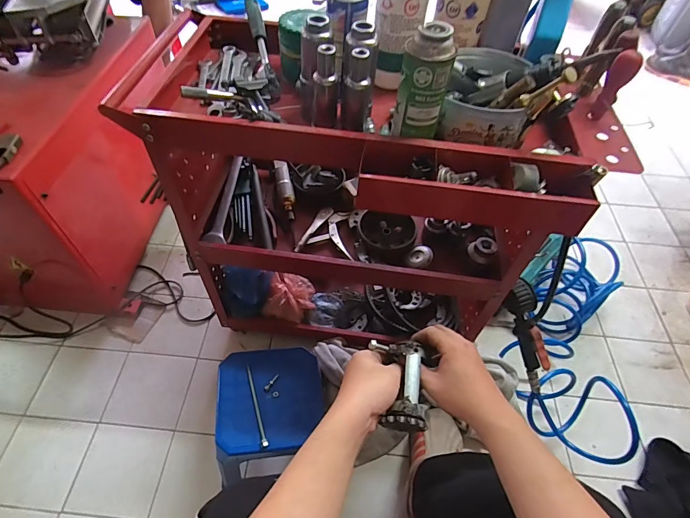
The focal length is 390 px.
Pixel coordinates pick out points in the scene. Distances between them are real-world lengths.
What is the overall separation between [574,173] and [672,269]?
1225mm

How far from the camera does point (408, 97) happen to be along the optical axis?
0.543 m

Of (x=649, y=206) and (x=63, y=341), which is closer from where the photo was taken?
(x=63, y=341)

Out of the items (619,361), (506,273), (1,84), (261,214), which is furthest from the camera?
(619,361)

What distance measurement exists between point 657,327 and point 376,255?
104.3 cm

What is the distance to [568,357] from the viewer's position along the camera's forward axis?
1099 mm

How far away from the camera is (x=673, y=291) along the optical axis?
4.462 feet

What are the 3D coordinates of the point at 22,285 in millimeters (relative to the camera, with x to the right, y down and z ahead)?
(-876, 72, 1007)

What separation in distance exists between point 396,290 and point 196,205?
23.16 inches

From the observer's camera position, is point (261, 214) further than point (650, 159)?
No

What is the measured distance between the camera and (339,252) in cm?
88.1

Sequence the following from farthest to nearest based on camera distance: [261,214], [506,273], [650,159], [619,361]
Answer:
[650,159] > [619,361] > [261,214] > [506,273]

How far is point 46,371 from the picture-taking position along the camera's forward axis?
40.97 inches

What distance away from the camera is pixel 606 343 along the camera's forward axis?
123.1cm

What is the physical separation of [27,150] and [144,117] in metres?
0.446

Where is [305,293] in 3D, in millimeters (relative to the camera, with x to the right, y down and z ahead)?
(-113, 99, 1076)

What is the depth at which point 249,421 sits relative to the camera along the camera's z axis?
737 millimetres

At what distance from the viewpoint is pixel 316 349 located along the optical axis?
1.011 meters

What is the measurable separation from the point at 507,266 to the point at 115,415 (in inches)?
40.42

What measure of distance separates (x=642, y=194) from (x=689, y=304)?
23.62 inches

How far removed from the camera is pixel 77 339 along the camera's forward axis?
3.632ft

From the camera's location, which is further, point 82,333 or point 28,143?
point 82,333

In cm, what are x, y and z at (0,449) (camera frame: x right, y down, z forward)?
(-86.4, 47.8, 90.0)
